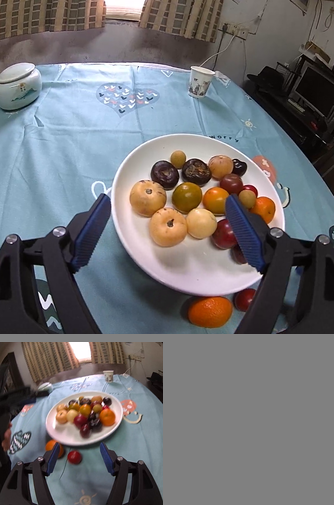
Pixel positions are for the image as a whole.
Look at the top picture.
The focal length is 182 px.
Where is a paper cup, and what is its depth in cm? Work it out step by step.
Pixel: (200, 82)
Edges: (189, 79), (209, 86)
Size in pixels = √((209 - 189)² + (86 - 79)²) = 21 px
Actual size ≈ 5.8 cm
Distance = focal length · actual size / size in pixels = 182 · 5.8 / 21 = 50.3 cm
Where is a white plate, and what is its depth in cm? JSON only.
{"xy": [137, 243], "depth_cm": 18.3}
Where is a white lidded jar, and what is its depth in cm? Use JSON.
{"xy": [18, 86], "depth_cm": 28.4}
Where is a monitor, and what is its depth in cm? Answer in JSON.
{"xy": [318, 92], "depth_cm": 101.1}
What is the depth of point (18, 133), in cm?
26.7
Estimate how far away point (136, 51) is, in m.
0.98
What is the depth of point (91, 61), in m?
0.94
